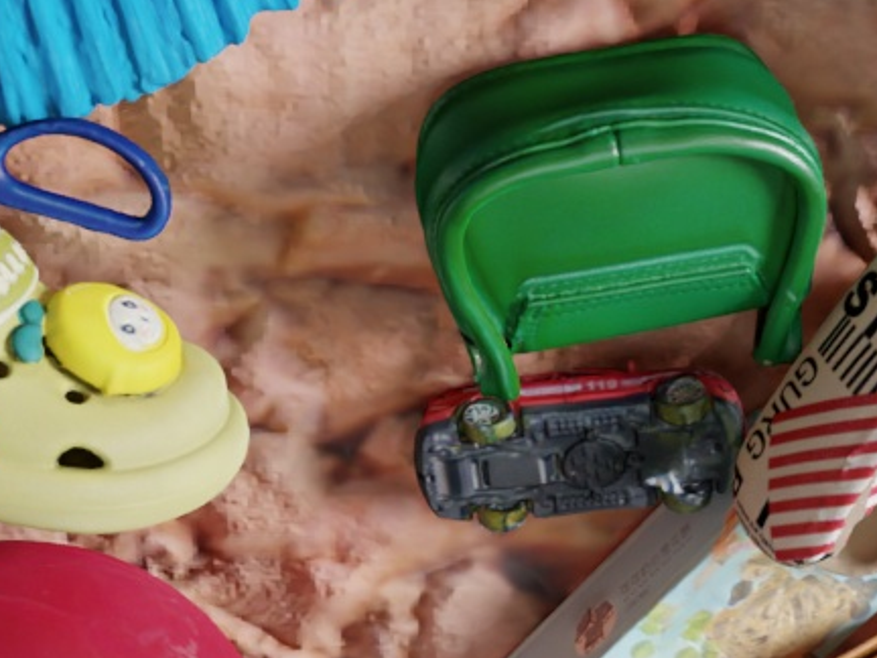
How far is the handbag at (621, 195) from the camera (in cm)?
61.9
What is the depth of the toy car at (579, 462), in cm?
67.9
